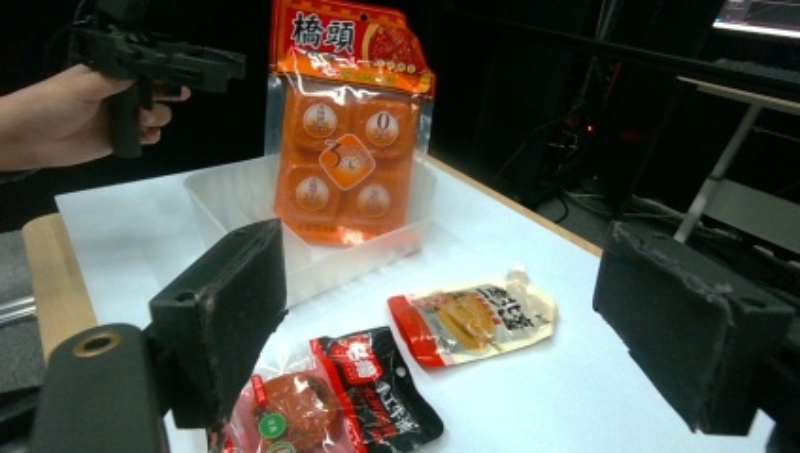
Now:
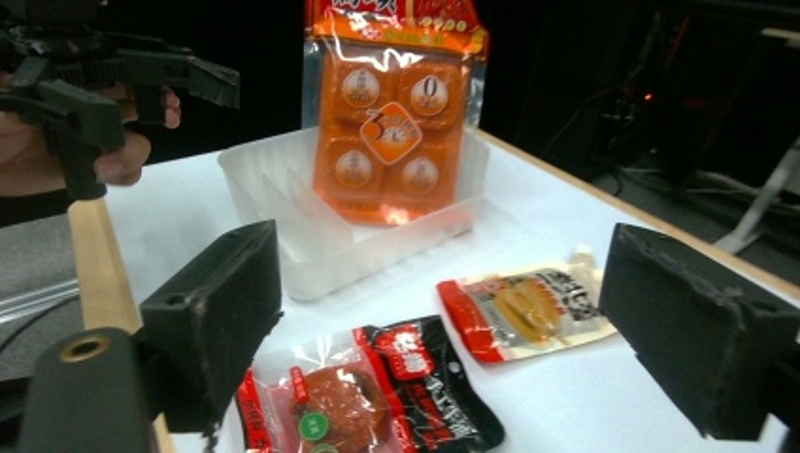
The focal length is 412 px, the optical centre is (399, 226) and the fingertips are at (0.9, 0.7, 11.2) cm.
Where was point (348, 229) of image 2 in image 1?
[306, 248]
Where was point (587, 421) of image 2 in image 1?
[515, 416]
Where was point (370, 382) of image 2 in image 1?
[325, 386]
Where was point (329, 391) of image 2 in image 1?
[286, 395]
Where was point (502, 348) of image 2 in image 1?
[444, 354]
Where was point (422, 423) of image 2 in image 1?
[370, 421]
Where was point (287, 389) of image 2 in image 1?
[248, 395]
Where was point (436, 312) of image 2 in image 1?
[386, 324]
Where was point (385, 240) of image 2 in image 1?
[341, 259]
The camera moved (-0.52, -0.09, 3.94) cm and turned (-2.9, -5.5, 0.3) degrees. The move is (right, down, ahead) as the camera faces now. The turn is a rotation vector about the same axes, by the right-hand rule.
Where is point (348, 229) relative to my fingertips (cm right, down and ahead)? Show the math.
Match in image 1: (306, 248)
Lens distortion: small
With the camera's turn undone = (306, 248) rotated by (2.9, 5.5, -0.3) degrees = (347, 227)
Shift in y = 227 - 229 = -2 px, too small to triangulate
Estimated depth: about 33.8 cm
Right of the camera = (x - centre x) * depth / focal length = (348 - 399) * 33.8 / 412 = -4.2 cm
Down from the camera = (y - centre y) * depth / focal length = (229 - 226) * 33.8 / 412 = 0.2 cm
From the fingertips = (right, down, depth) - fingertips = (-4.2, 0.2, 33.8) - (0.9, 0.7, 11.2) = (-5.1, -0.5, 22.6) cm
Is that point where the fingertips would close? no
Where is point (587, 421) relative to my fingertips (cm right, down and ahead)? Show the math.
Match in image 1: (515, 416)
Lens distortion: small
With the camera's turn undone = (515, 416) rotated by (2.9, 5.5, -0.3) degrees = (557, 396)
Shift in x = 557 - 587 = -30 px
Pixels from centre = 557 - 399 = 158 px
Depth = (focal length * move right - pixels from centre * move ahead) / shift = (412 * (-0.52) - 158 * 3.94) / (-30) = (-214.24 - 622.52) / (-30) = -836.76 / (-30) = 27.9 cm
Right of the camera: about 12.9 cm
Down from the camera: about 13.4 cm
From the fingertips = (right, down, depth) - fingertips = (12.9, 13.4, 27.9) - (0.9, 0.7, 11.2) = (12.0, 12.7, 16.7) cm
Is that point where the fingertips would close? no
